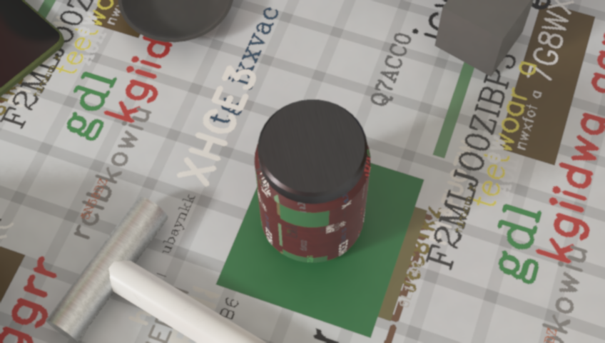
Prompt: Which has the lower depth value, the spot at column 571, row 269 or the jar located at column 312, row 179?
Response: jar located at column 312, row 179

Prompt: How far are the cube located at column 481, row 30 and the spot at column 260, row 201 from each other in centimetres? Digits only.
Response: 22

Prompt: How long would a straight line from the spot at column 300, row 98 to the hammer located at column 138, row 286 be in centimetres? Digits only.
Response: 20

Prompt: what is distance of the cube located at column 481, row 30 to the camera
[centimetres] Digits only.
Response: 73

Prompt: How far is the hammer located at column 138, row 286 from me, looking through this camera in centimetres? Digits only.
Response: 67

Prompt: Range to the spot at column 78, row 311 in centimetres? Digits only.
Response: 66

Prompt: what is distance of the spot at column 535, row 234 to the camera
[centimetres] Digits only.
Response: 71

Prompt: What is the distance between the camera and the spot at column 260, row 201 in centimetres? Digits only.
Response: 66

